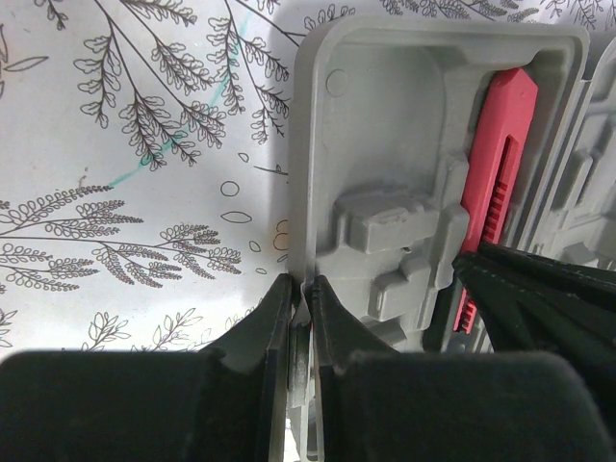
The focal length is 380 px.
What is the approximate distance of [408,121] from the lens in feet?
0.465

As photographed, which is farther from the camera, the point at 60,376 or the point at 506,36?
the point at 506,36

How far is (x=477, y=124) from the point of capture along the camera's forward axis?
0.516ft

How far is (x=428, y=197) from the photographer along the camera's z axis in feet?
0.527

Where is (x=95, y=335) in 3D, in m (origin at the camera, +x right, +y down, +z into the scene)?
(-0.074, 0.034, 0.128)

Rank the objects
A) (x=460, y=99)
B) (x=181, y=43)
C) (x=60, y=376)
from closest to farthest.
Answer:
(x=60, y=376) < (x=181, y=43) < (x=460, y=99)

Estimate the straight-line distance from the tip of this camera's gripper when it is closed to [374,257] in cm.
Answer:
3.4

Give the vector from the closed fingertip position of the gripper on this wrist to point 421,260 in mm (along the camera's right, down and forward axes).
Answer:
(54, -8, 20)

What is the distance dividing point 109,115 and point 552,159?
0.172m

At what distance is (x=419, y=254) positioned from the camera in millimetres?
171

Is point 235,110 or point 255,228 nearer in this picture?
point 235,110

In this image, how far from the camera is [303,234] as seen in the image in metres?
0.128

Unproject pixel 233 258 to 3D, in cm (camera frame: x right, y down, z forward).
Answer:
(-2.9, 0.8, 14.0)

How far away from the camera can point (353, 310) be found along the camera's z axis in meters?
0.169

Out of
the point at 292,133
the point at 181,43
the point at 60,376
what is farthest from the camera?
the point at 292,133

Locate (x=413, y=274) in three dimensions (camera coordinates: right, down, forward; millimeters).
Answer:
(46, 17, 166)

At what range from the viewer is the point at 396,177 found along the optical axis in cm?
15.1

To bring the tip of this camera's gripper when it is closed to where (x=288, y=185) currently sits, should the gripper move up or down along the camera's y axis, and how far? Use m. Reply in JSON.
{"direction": "up", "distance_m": 0.037}

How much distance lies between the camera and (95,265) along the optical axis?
0.117 metres

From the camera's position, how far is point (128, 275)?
0.407 feet

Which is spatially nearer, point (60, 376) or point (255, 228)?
point (60, 376)

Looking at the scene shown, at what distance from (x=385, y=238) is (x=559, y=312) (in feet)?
0.211

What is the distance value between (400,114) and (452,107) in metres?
0.025

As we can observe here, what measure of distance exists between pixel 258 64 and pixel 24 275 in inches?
3.68

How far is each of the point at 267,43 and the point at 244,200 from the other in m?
0.050

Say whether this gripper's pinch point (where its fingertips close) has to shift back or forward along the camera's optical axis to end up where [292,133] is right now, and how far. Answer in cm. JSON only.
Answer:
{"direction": "back", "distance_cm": 2.4}
